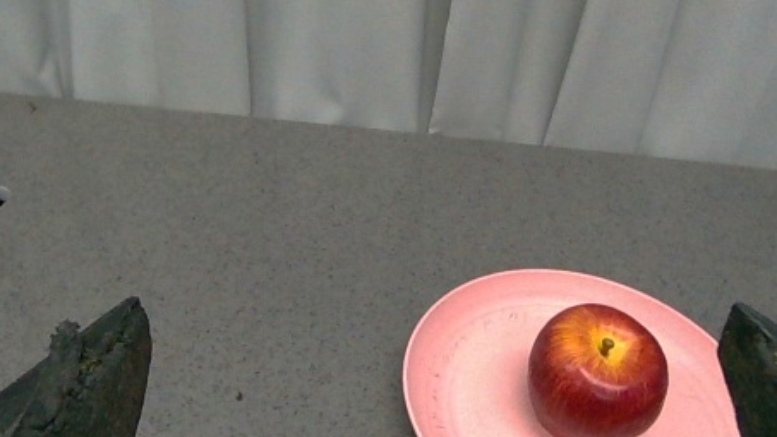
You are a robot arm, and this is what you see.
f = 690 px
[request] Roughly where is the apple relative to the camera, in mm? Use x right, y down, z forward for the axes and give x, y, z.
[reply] (131, 95, 386)
